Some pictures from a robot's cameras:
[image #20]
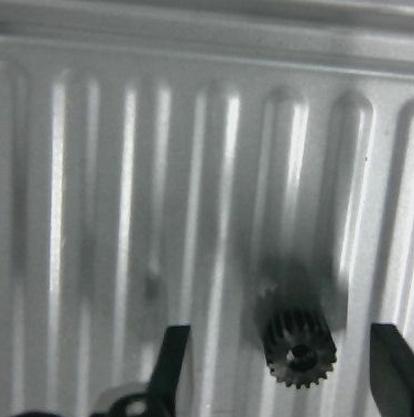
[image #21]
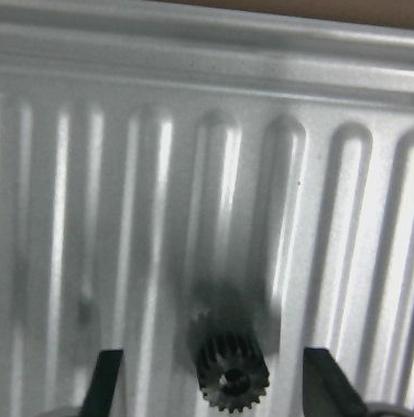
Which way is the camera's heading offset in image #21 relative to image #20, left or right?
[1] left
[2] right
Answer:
[2] right
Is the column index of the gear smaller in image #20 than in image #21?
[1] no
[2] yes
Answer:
[1] no
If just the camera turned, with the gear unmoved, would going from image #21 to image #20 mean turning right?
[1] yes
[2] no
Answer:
[2] no
